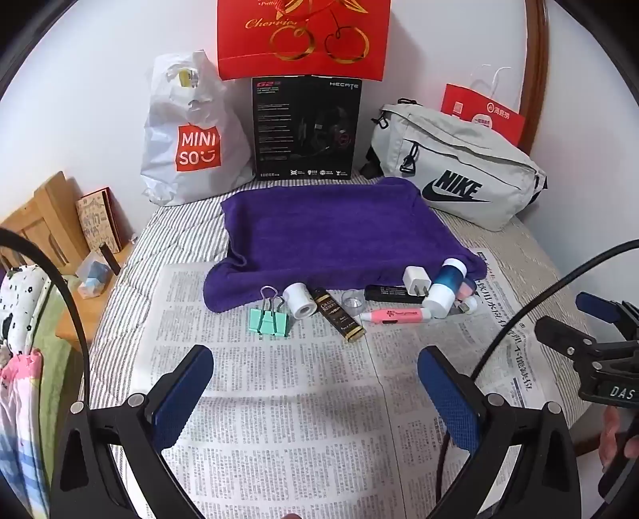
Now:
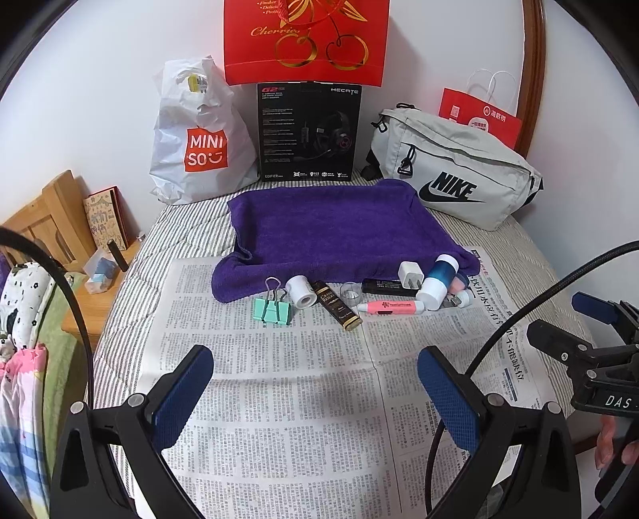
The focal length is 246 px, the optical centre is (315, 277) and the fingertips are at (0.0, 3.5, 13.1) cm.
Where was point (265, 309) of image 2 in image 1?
[261, 320]
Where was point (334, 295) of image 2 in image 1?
[335, 303]
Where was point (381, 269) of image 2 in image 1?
[385, 275]
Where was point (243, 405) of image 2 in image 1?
[239, 425]
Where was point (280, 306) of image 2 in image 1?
[277, 317]
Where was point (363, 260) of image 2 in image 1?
[365, 265]
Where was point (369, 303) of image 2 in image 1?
[372, 311]
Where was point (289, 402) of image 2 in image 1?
[289, 423]
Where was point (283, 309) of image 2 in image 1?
[280, 320]
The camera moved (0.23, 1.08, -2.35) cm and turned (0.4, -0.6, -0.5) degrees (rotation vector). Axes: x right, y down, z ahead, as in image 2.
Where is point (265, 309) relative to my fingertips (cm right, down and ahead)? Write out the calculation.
In image 1: (261, 320)
Lens distortion: too large to triangulate
Depth by eye ≈ 28.4 cm
Right of the camera ≈ -5.9 cm
Down from the camera ≈ 3.8 cm
Offset = (right, down, depth) - fingertips = (-5.9, 3.8, 28.4) - (0.0, 3.5, 13.1) = (-5.9, 0.3, 15.3) cm
Between the fingers? no
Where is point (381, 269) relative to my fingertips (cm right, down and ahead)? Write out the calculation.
In image 1: (385, 275)
Lens distortion: small
Corrected for the turn = (385, 275) rotated by (-0.4, 0.6, 0.5) degrees = (388, 277)
Shift in y = 277 - 269 = 8 px, too small to triangulate
Depth by eye ≈ 32.4 cm
Right of the camera ≈ 8.9 cm
Down from the camera ≈ -1.0 cm
Offset = (right, down, depth) - fingertips = (8.9, -1.0, 32.4) - (0.0, 3.5, 13.1) = (8.9, -4.5, 19.3) cm
Between the fingers? no
